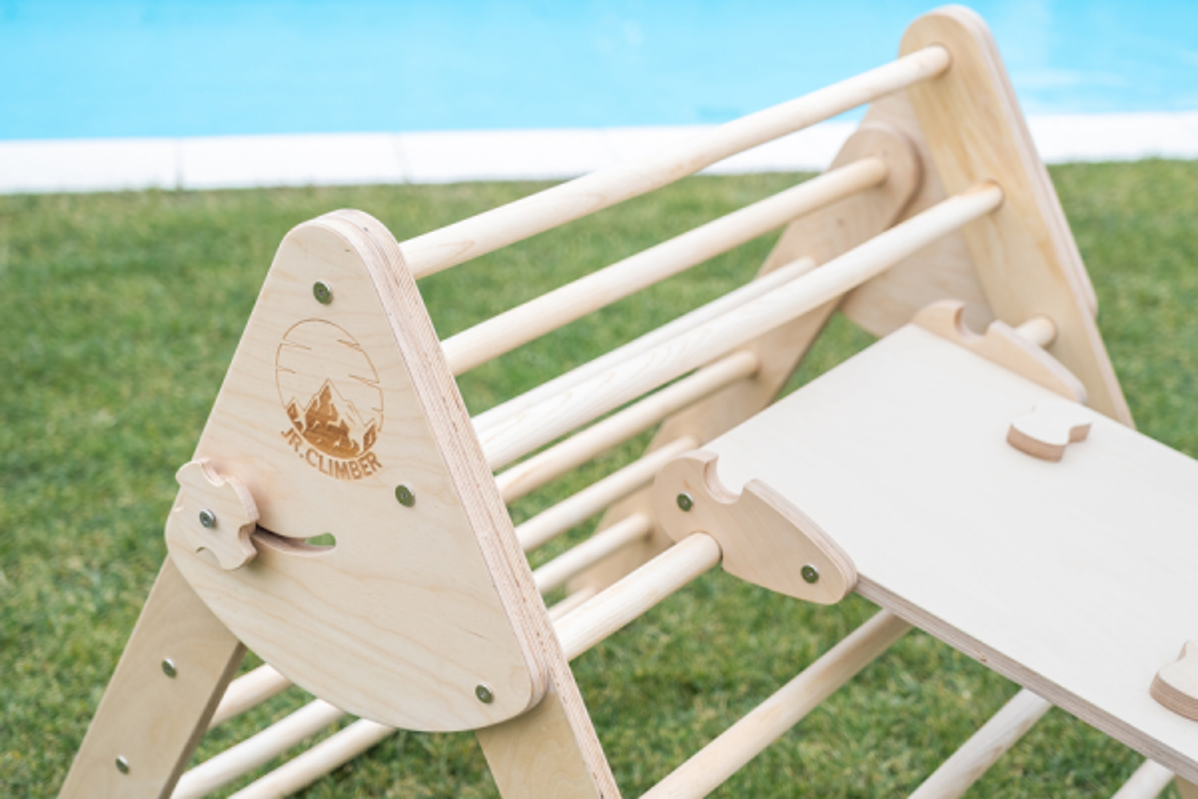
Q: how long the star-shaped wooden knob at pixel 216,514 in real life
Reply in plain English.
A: The longest measurement of the star-shaped wooden knob at pixel 216,514 is around 8cm.
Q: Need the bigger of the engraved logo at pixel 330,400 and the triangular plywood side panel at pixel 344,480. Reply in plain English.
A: The larger object between the engraved logo at pixel 330,400 and the triangular plywood side panel at pixel 344,480 turns out to be the triangular plywood side panel.
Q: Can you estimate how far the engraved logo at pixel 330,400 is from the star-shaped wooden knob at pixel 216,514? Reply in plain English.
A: The star-shaped wooden knob at pixel 216,514 and the engraved logo at pixel 330,400 sit about 14cm from each other.
